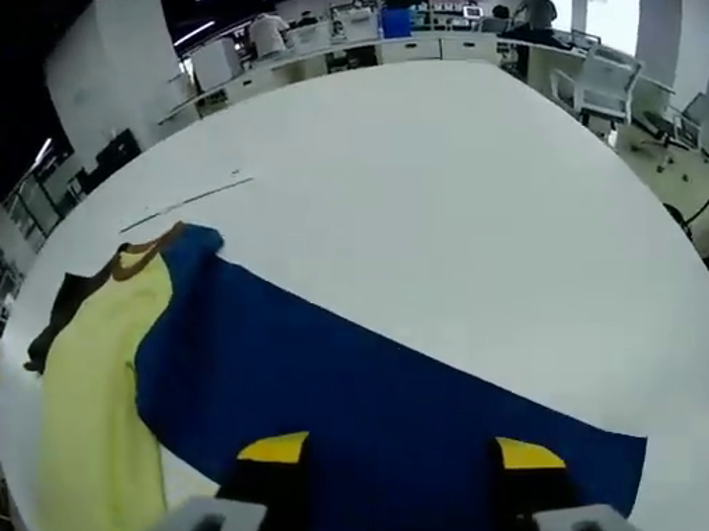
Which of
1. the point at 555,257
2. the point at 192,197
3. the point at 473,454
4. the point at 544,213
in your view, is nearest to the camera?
the point at 473,454

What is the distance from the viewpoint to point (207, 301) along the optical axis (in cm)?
19.7

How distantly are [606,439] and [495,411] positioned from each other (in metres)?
0.063

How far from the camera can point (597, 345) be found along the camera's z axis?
11.5 centimetres

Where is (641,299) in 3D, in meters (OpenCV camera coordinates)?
(0.183, 0.015, 0.122)

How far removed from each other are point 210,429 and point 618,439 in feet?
0.696

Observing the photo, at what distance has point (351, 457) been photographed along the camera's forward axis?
0.340 ft

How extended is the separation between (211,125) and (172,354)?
28.91 inches

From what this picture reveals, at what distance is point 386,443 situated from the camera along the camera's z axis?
10.5cm

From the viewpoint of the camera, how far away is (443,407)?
0.381 feet

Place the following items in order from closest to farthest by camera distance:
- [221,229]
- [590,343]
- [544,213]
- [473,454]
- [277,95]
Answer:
[473,454] → [590,343] → [544,213] → [221,229] → [277,95]

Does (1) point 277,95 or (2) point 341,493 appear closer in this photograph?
(2) point 341,493

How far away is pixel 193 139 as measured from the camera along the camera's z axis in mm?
634

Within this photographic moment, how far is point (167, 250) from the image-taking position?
265 mm

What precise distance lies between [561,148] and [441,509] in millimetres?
351

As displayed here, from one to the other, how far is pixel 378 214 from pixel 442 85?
40.5 cm

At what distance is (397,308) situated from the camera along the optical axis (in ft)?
0.537

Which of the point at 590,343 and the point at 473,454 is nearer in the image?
the point at 473,454

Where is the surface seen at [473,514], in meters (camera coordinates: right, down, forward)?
(0.044, 0.098, 0.078)

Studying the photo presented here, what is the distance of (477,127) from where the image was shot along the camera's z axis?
0.308m

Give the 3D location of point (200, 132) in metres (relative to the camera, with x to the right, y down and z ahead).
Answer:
(-0.422, -0.369, 0.663)

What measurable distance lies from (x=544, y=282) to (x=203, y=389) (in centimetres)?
21.6

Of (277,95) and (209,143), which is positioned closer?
(209,143)
